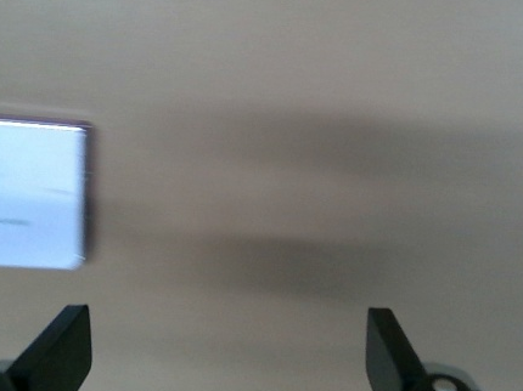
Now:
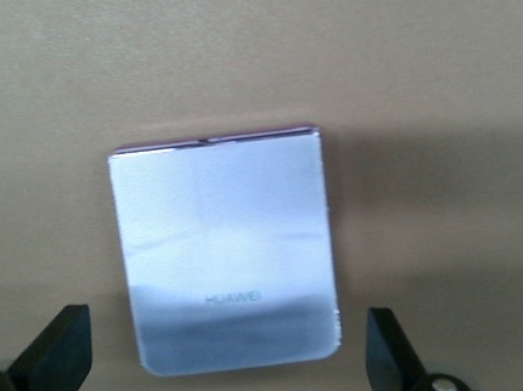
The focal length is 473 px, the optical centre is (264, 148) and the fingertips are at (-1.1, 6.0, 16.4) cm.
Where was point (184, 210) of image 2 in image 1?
out of view
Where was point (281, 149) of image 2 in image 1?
[56, 137]
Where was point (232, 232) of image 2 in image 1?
[16, 181]
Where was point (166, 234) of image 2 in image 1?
out of view
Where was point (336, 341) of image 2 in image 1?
[77, 259]
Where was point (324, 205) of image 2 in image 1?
[78, 175]
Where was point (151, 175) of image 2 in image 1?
out of view
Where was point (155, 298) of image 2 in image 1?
out of view
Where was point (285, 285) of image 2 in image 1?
[45, 219]
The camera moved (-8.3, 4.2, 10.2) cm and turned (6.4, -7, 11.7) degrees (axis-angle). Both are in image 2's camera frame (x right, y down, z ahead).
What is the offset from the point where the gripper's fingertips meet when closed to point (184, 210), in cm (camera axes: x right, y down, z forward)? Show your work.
Match in image 1: out of view, so can't triangulate
Depth ~ 16.1 cm
Right of the camera = (x - centre x) * depth / focal length = (184 - 264) * 16.1 / 473 = -2.7 cm
Down from the camera = (y - centre y) * depth / focal length = (210 - 148) * 16.1 / 473 = 2.1 cm
Offset = (right, down, depth) - fingertips = (-2.7, 2.1, 16.1) - (-1.1, 6.0, 16.4) = (-1.6, -3.9, -0.3) cm
Between the fingers? no
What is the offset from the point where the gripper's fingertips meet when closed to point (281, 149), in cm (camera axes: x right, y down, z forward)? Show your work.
Match in image 1: (56, 137)
Lens distortion: small
Corrected for the turn = (56, 137) rotated by (-6.4, 7, -11.7) degrees = (127, 224)
Disparity in x = 127 - 281 = -154 px
Pixels from centre = 127 - 264 = -137 px
Depth = (focal length * move right - pixels from centre * move ahead) / disparity = (473 * (-8.3) - (-137) * 10.2) / (-154) = (-3925.9 - (-1397.4)) / (-154) = -2528.5 / (-154) = 16.4 cm
Right of the camera = (x - centre x) * depth / focal length = (281 - 264) * 16.4 / 473 = 0.6 cm
Down from the camera = (y - centre y) * depth / focal length = (149 - 148) * 16.4 / 473 = 0.0 cm
Offset = (right, down, depth) - fingertips = (0.6, 0.0, 16.4) - (-1.1, 6.0, 16.4) = (1.7, -6.0, 0.0) cm
Between the fingers? no
